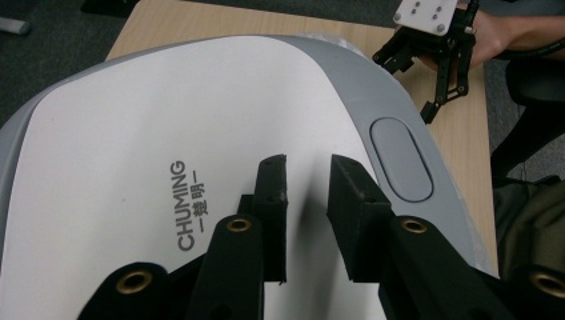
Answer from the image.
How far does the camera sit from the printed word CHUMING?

12.1 cm.

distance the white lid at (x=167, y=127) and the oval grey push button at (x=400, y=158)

10.8 cm.

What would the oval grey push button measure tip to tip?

4.1 cm.

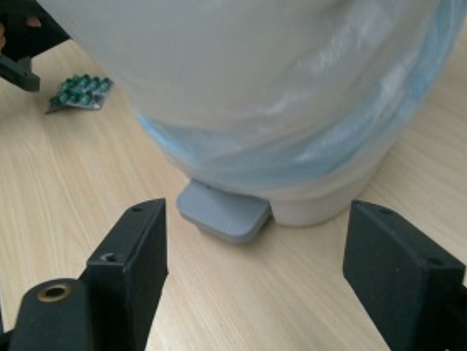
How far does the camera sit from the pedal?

25.6 cm.

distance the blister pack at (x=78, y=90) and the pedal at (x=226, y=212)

28.2 cm.

